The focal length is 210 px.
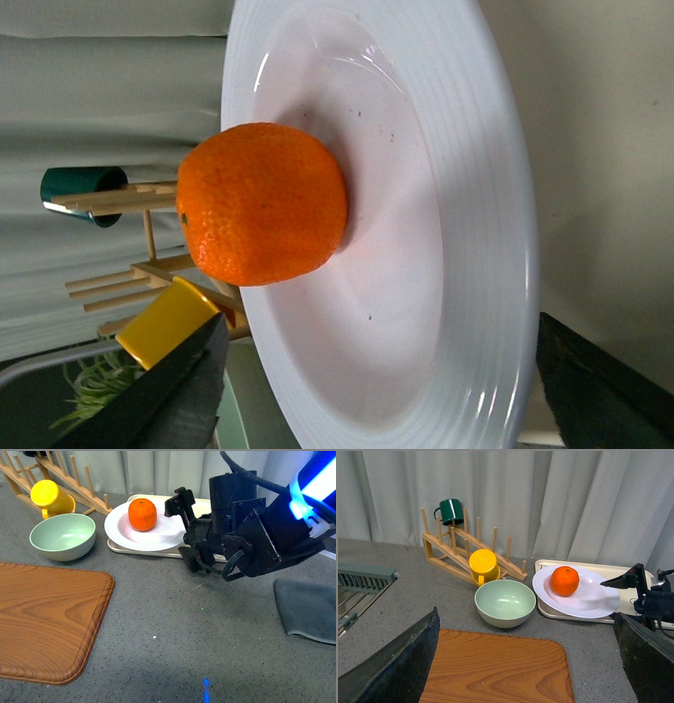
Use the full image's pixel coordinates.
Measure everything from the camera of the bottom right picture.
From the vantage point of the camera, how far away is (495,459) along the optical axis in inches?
23.42

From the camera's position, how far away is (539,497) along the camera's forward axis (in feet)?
2.130

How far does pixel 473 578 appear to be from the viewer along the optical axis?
1.797 feet

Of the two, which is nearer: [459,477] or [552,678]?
[552,678]

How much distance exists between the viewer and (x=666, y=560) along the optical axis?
71.9 cm

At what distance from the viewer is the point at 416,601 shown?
1.761 ft

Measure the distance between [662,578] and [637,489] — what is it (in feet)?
0.988

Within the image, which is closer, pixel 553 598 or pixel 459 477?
pixel 553 598

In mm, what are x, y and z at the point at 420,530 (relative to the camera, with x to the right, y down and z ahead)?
(-312, -184, 765)

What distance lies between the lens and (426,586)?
0.591m

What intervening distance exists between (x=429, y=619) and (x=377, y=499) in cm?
78.8

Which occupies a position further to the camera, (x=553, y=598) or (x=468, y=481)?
(x=468, y=481)

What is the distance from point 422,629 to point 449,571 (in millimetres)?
596

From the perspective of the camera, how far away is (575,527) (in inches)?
27.17

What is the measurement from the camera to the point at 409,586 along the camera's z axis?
58.8 centimetres

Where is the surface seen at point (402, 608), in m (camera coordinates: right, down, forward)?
(-0.252, 0.070, 0.510)

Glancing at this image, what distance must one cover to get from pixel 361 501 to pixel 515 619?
0.710 meters

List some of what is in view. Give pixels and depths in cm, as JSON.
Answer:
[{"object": "green cup", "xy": [450, 510], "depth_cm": 66.6}]
